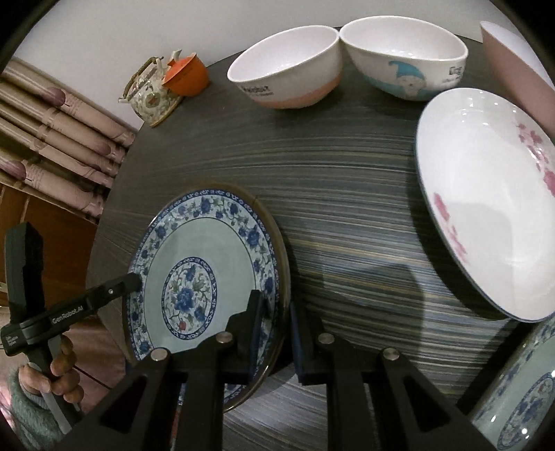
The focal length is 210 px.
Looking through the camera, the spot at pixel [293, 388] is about twelve centimetres away.
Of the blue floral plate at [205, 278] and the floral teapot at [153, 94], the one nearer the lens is the blue floral plate.
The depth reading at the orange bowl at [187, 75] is twenty-six centimetres.
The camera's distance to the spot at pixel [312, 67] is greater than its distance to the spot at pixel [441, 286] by two centimetres.
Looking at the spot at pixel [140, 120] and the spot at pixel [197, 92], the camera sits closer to the spot at pixel [197, 92].
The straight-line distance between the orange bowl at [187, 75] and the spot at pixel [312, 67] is twenty-seven centimetres.
